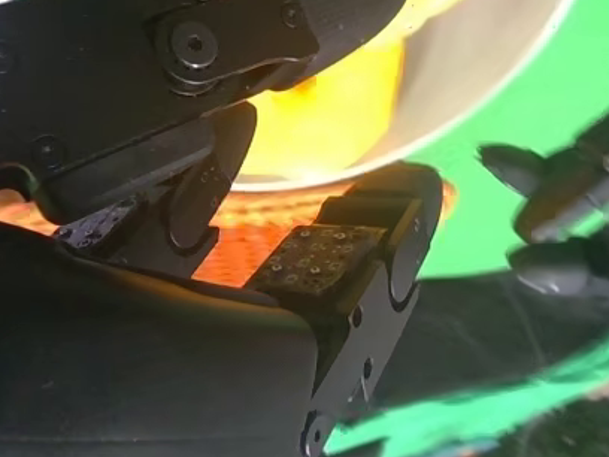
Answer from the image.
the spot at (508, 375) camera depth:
98.6 cm
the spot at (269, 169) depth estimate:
26.2 cm
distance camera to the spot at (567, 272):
23.8 cm
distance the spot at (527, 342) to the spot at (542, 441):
291.6 cm
